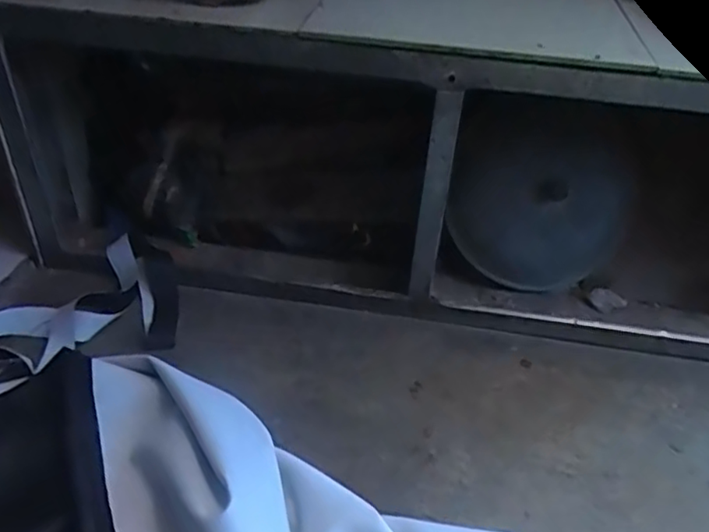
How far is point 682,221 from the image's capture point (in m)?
0.861

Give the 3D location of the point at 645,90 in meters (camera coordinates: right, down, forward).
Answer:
(0.315, -0.189, 0.675)

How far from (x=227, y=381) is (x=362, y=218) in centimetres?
31.1

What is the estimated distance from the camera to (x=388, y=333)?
856 millimetres

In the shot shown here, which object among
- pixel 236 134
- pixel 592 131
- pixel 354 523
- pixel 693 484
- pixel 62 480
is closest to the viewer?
pixel 354 523

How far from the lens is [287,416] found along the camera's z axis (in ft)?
2.489

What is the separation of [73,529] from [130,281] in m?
0.399

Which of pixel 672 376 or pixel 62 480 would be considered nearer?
pixel 62 480

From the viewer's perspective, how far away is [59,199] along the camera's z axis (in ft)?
3.090

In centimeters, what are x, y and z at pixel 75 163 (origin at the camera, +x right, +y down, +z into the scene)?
(-42.6, -15.7, 95.4)

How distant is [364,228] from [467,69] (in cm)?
30.2

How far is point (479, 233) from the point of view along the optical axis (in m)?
0.874

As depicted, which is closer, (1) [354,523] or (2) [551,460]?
(1) [354,523]

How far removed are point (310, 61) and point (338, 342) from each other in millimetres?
363

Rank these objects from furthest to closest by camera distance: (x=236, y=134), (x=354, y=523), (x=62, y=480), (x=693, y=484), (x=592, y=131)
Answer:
(x=236, y=134) > (x=592, y=131) > (x=693, y=484) > (x=62, y=480) > (x=354, y=523)

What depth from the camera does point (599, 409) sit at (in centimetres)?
80.0

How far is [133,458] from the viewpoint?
62.6 centimetres

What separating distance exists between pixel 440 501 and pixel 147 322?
0.454 metres

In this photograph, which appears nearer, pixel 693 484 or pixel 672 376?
pixel 693 484

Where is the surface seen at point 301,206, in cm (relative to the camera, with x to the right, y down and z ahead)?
(-8.1, -9.1, 95.1)

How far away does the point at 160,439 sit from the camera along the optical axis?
24.87 inches

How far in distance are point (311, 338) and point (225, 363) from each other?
0.117 meters

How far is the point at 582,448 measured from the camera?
75.3 centimetres
